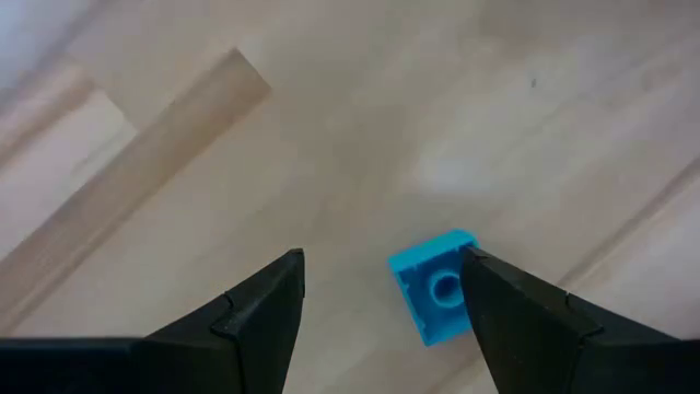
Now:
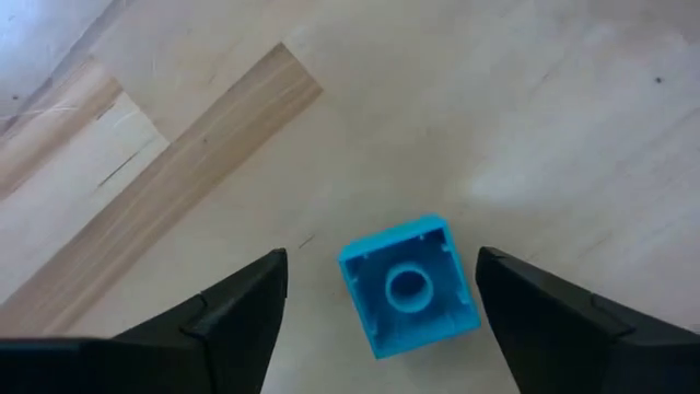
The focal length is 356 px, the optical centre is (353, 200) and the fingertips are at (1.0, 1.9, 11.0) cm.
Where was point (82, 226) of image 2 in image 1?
[62, 202]
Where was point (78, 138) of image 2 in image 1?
[56, 127]
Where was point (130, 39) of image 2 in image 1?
[103, 43]
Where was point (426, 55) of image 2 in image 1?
[356, 61]
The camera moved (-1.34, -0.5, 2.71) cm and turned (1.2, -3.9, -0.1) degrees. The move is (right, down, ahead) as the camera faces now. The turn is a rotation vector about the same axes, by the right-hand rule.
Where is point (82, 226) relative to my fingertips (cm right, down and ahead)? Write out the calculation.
Match in image 1: (62, 202)
Lens distortion: small
With the camera's turn undone = (62, 202) rotated by (-1.2, 3.9, 0.1) degrees = (100, 209)
Parallax in x = 100 - 82 = 18 px
Pixels from centre = 100 - 353 = -253 px
Depth = (focal length · move right - pixels from centre · move ahead) / parallax = (356 · (-1.34) - (-253) · 2.71) / 18 = (-477.04 - (-685.63)) / 18 = 208.59 / 18 = 11.6 cm
Right of the camera ≈ -9.0 cm
Down from the camera ≈ 0.9 cm
Offset = (right, down, depth) - fingertips = (-9.0, 0.9, 11.6) - (1.0, 1.9, 11.0) = (-10.0, -1.0, 0.6) cm
Between the fingers? no
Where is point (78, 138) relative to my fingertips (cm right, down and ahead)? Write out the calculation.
Match in image 1: (56, 127)
Lens distortion: small
With the camera's turn undone = (56, 127) rotated by (-1.2, 3.9, 0.1) degrees = (96, 138)
Parallax in x = 96 - 78 = 18 px
Pixels from centre = 96 - 353 = -257 px
Depth = (focal length · move right - pixels from centre · move ahead) / parallax = (356 · (-1.34) - (-257) · 2.71) / 18 = (-477.04 - (-696.47)) / 18 = 219.43 / 18 = 12.2 cm
Right of the camera ≈ -9.6 cm
Down from the camera ≈ -2.2 cm
Offset = (right, down, depth) - fingertips = (-9.6, -2.2, 12.2) - (1.0, 1.9, 11.0) = (-10.6, -4.1, 1.2) cm
Between the fingers? no
